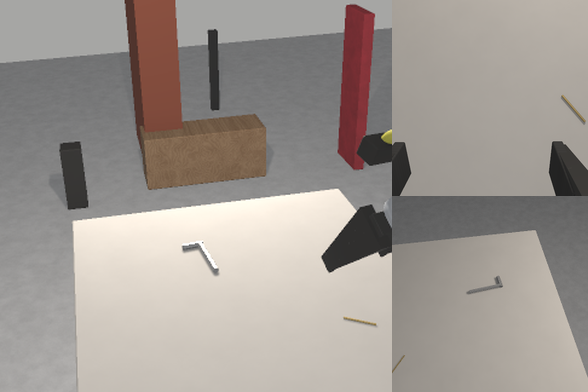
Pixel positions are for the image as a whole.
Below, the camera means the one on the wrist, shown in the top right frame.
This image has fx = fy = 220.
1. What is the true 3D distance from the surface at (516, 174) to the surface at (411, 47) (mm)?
249
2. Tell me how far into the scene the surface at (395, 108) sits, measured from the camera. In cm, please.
32
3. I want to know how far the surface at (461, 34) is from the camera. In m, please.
0.34
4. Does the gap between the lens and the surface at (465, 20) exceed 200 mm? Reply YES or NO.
YES
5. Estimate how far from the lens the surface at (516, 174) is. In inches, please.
11
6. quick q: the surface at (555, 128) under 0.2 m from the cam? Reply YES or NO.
NO
